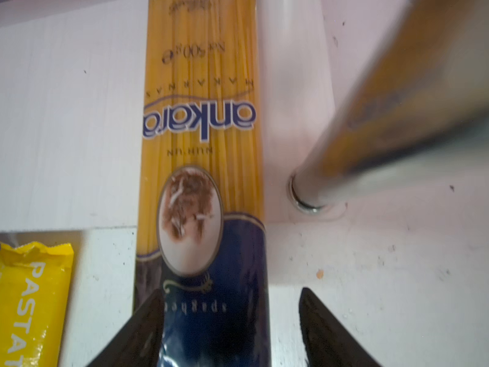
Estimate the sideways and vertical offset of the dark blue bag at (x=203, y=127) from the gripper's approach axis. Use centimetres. left by 1.8cm; up by 6.0cm
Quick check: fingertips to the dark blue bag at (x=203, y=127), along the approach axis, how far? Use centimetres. 6.4cm
